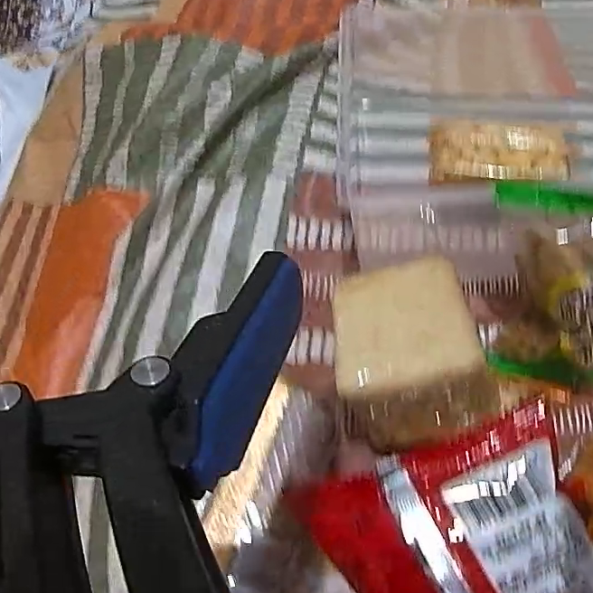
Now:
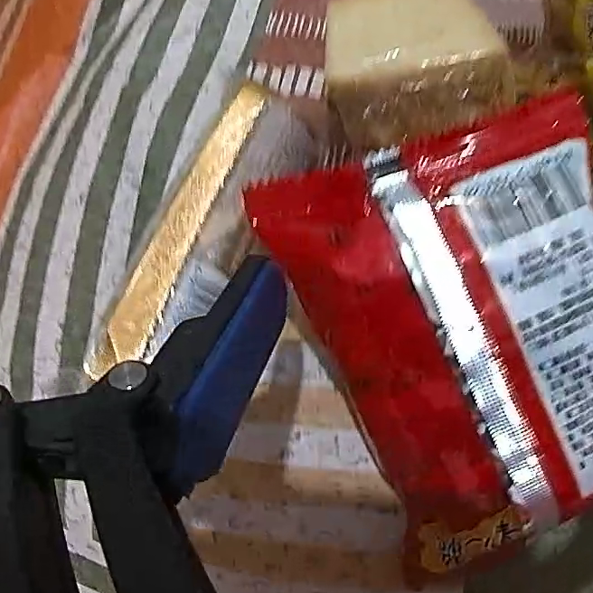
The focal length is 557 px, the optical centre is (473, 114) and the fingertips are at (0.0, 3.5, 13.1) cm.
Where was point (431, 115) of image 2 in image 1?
[427, 408]
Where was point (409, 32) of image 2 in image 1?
[405, 338]
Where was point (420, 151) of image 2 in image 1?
[417, 458]
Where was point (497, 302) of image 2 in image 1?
[479, 566]
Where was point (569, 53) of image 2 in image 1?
[545, 327]
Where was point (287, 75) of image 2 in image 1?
[302, 339]
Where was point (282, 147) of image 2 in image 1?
[306, 430]
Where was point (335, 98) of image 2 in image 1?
[347, 402]
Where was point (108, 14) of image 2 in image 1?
[132, 261]
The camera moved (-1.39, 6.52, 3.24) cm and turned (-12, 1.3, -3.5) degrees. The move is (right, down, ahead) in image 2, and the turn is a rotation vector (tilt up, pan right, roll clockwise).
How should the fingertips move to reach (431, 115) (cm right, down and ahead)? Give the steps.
Match in image 1: (427, 408)
Lens distortion: too large to triangulate
Depth by eye ≈ 16.7 cm
Right of the camera = (x - centre x) × depth / focal length = (431 - 473) × 16.7 / 557 = -1.3 cm
Down from the camera = (y - centre y) × depth / focal length = (115 - 114) × 16.7 / 557 = 0.0 cm
From the fingertips = (right, down, depth) - fingertips = (-1.3, 0.0, 16.7) - (0.0, 3.5, 13.1) = (-1.3, -3.5, 3.6) cm
Is that point where the fingertips would close? no
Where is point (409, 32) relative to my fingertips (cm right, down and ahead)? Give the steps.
Match in image 1: (405, 338)
Lens distortion: too large to triangulate
Depth by eye ≈ 17.5 cm
Right of the camera = (x - centre x) × depth / focal length = (409 - 473) × 17.5 / 557 = -2.0 cm
Down from the camera = (y - centre y) × depth / focal length = (32 - 114) × 17.5 / 557 = -2.6 cm
From the fingertips = (right, down, depth) - fingertips = (-2.0, -2.6, 17.5) - (0.0, 3.5, 13.1) = (-2.0, -6.1, 4.4) cm
Is that point where the fingertips would close? no
